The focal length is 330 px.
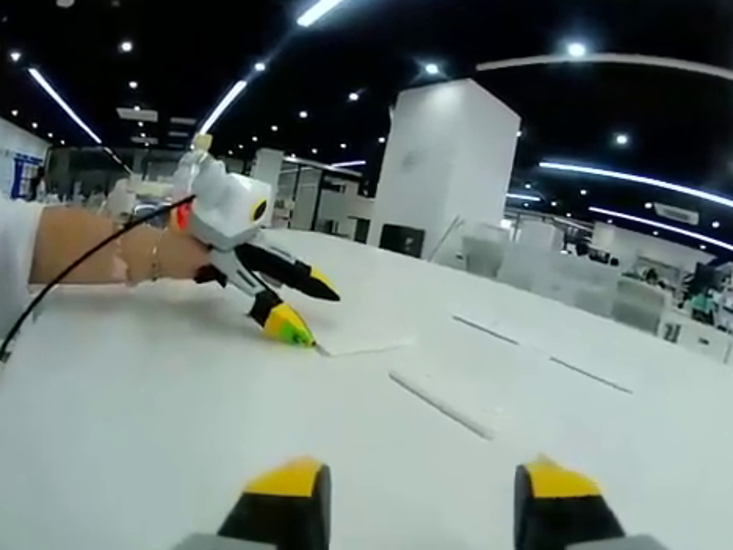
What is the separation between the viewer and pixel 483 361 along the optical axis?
348 mm

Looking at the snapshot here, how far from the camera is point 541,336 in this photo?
49.5 centimetres

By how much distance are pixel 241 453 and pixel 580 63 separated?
137.42 inches

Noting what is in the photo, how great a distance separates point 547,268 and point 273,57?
149.41 inches

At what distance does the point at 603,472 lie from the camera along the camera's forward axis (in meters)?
0.154

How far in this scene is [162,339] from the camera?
0.267m

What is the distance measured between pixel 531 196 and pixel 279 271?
5.314 metres

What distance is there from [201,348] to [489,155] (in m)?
3.352

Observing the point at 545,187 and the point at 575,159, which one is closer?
the point at 575,159

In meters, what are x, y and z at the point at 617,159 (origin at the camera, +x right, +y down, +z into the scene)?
(3.418, -1.773, 3.448)

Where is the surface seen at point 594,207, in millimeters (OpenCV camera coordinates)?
(3789, -1261, 4559)

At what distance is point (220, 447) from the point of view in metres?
0.156

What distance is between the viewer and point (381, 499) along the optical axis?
0.454 feet

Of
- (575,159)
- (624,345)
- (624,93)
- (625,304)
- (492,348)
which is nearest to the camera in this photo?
(492,348)

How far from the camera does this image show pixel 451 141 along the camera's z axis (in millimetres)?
2785

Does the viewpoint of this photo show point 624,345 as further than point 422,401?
Yes

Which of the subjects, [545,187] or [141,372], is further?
[545,187]

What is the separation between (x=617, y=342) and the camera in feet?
1.743

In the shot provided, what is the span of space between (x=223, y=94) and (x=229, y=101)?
17.3 cm

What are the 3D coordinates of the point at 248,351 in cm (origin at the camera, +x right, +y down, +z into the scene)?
(-10.9, 6.7, 28.2)

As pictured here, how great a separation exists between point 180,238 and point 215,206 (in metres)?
0.066

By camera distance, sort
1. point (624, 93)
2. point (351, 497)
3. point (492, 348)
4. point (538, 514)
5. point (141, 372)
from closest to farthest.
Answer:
1. point (538, 514)
2. point (351, 497)
3. point (141, 372)
4. point (492, 348)
5. point (624, 93)

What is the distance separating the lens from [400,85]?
3527mm
